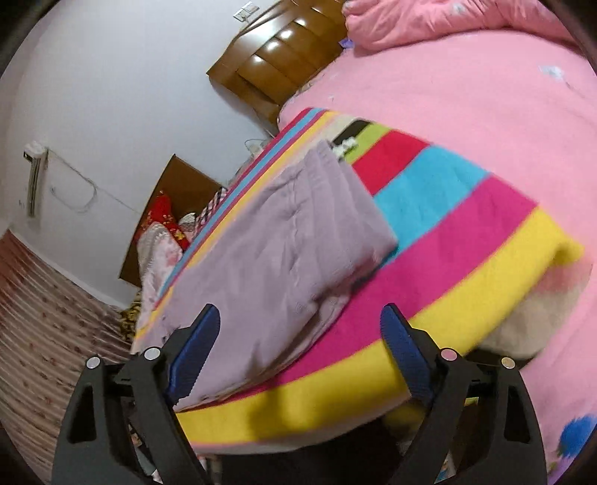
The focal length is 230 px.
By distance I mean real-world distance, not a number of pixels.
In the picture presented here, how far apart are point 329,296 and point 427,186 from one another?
0.092 m

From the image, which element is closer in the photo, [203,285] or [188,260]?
[203,285]

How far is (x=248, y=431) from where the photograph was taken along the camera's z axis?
0.428ft

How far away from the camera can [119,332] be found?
1.857 m

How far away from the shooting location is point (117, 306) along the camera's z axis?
2.057 metres

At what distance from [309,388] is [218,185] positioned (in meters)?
1.746

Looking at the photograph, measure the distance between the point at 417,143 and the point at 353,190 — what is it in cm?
6.6

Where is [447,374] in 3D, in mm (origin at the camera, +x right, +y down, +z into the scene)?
(50, 42, 57)

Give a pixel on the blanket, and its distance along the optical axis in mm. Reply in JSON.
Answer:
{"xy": [447, 238], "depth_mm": 99}

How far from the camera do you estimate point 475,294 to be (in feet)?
0.247

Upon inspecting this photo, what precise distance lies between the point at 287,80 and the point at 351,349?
1.513m

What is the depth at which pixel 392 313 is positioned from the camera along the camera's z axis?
0.097m

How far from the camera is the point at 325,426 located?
0.099 metres

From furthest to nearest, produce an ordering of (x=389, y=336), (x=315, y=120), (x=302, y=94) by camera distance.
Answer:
(x=302, y=94), (x=315, y=120), (x=389, y=336)

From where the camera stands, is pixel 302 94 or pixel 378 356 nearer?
pixel 378 356

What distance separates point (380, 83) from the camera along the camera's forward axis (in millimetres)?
458

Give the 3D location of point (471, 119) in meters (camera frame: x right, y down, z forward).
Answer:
(0.229, -0.172, 0.204)

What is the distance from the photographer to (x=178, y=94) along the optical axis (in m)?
1.181
